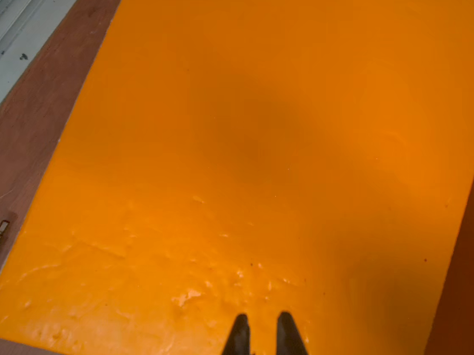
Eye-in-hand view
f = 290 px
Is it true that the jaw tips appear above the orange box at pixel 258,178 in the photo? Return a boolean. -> false
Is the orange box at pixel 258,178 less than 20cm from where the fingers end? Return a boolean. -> true
